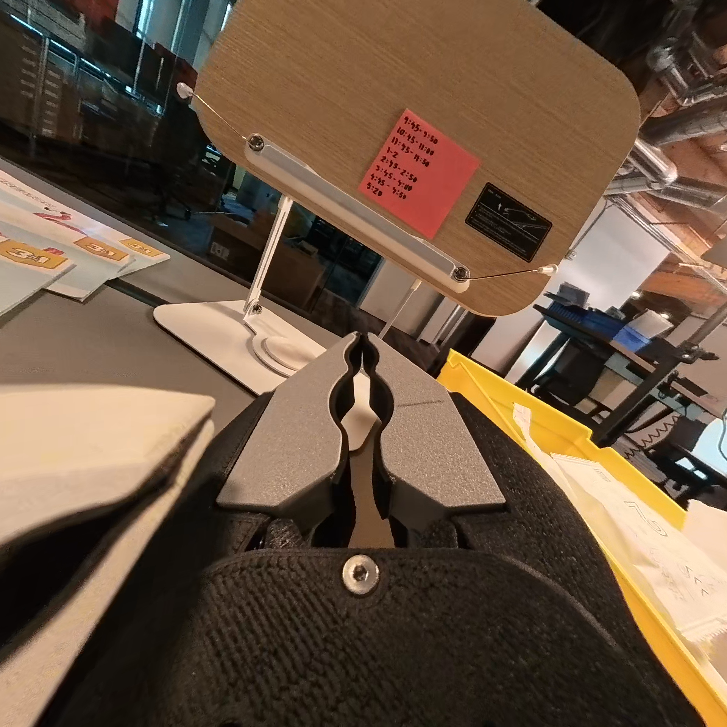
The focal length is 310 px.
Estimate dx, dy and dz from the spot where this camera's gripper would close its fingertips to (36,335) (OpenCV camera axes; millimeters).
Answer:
(-203, -4, 37)

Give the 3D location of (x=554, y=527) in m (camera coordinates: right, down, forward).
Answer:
(0.038, 0.032, 0.060)

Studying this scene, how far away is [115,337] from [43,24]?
3.807 metres

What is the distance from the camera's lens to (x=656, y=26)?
2078mm

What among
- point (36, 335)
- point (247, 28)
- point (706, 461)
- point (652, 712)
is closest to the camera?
point (652, 712)

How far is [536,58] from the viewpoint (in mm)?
256

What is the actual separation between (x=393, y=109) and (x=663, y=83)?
3.211 m

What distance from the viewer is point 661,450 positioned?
3.426m

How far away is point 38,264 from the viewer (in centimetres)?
24.2

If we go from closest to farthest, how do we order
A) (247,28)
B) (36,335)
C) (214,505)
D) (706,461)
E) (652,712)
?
(652,712) → (214,505) → (36,335) → (247,28) → (706,461)

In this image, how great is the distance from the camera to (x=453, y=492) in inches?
2.64

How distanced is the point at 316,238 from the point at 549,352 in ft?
11.307

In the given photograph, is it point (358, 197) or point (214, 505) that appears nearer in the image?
point (214, 505)

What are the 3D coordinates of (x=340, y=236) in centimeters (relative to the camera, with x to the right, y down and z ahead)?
(-33.6, -183.8, 439.9)

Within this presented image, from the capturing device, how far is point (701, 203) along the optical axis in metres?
2.895

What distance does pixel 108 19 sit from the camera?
2.621 meters

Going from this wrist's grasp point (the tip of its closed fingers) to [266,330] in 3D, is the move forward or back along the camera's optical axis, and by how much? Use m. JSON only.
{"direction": "forward", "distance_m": 0.196}

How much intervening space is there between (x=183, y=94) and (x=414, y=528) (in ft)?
1.167

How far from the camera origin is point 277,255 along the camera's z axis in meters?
2.575

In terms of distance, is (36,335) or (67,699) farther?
(36,335)

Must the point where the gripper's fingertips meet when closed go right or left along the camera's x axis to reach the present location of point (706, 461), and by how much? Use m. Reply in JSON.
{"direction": "right", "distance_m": 4.075}

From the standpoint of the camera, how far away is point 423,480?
0.229ft

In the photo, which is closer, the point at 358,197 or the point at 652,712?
the point at 652,712

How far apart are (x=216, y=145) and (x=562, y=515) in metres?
0.328

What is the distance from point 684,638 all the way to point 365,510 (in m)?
0.165

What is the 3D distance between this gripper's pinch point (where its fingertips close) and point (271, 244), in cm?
20.7

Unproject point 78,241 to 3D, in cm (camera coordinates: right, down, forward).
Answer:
(-28.3, -12.1, 30.3)
